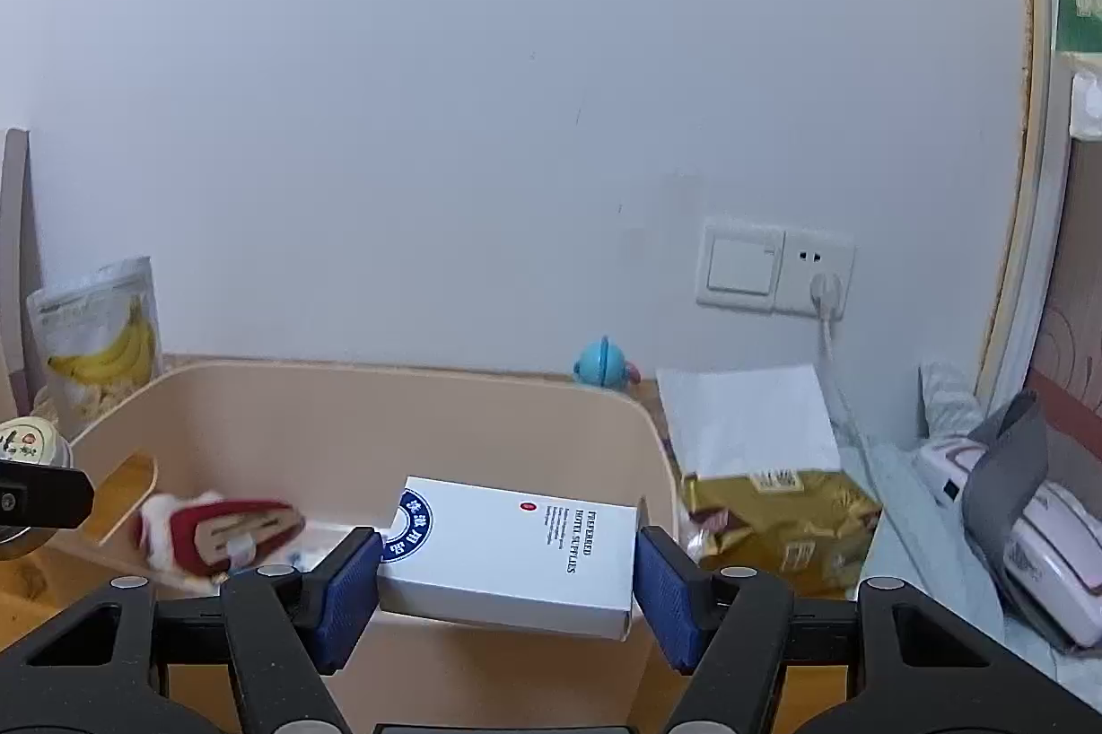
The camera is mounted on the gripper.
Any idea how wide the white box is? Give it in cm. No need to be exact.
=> 3 centimetres
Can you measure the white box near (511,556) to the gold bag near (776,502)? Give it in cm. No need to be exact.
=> 28 centimetres
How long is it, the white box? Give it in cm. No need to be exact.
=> 5 centimetres
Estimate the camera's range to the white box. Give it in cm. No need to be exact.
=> 13 centimetres
